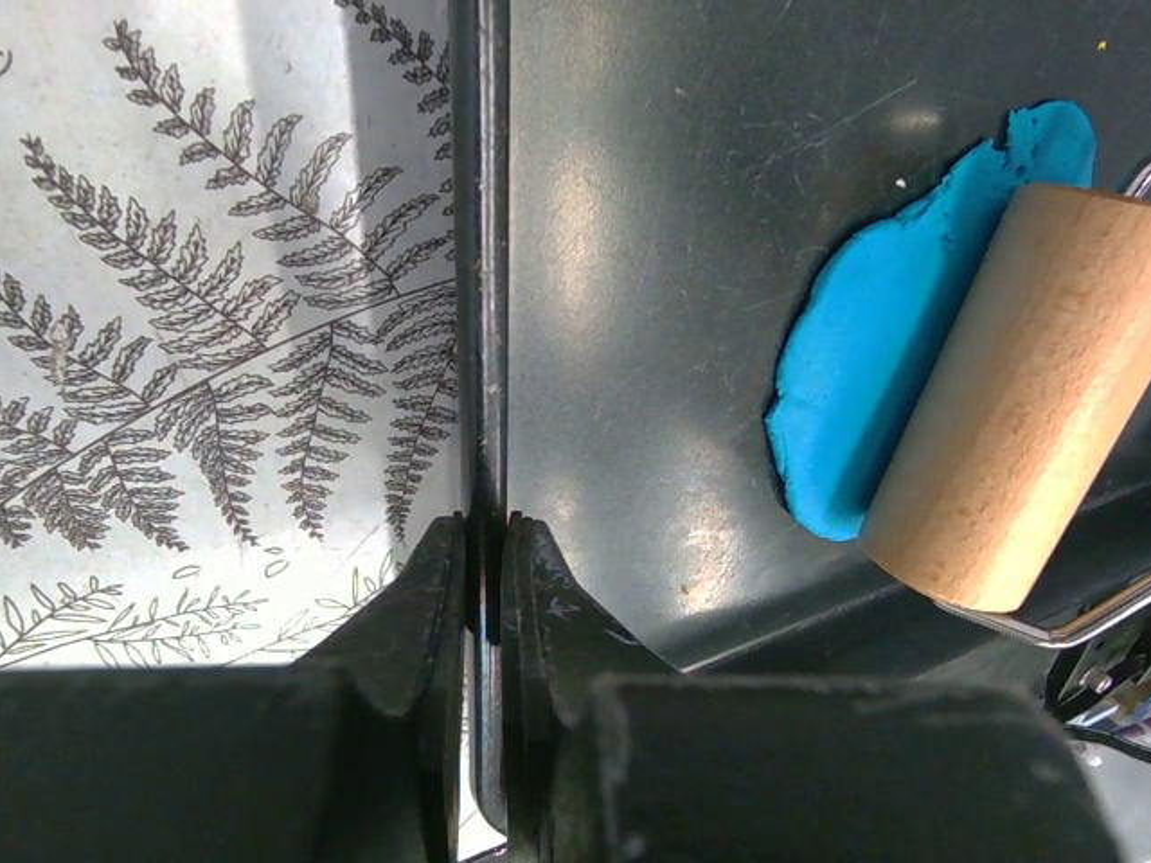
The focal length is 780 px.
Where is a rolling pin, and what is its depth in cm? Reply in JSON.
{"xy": [1103, 259], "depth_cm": 15.8}
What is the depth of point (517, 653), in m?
0.083
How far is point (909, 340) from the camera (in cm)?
19.0
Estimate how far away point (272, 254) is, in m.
0.126
